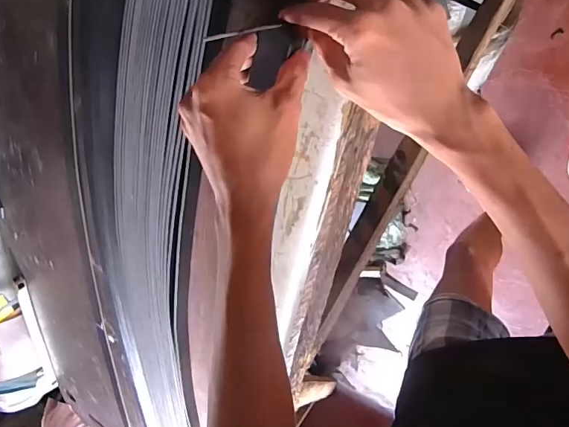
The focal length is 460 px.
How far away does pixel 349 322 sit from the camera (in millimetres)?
1546

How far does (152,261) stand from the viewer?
551mm

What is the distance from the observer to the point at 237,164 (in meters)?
0.280

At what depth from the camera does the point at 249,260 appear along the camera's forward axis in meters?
0.296

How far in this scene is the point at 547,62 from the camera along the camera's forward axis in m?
0.903

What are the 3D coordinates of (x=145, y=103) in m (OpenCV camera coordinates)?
(-0.137, -0.107, 0.425)

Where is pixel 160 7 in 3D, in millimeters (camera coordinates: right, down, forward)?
(-113, -179, 361)

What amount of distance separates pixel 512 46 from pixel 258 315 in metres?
0.951

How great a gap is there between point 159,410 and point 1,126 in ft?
2.012

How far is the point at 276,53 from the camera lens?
0.317 meters

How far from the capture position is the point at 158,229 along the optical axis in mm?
512

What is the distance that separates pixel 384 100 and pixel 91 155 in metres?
0.404

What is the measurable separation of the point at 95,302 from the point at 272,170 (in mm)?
630

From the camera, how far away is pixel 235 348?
0.307m

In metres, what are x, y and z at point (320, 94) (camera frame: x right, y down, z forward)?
(0.026, -0.095, 0.355)

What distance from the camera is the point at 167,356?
66.8cm
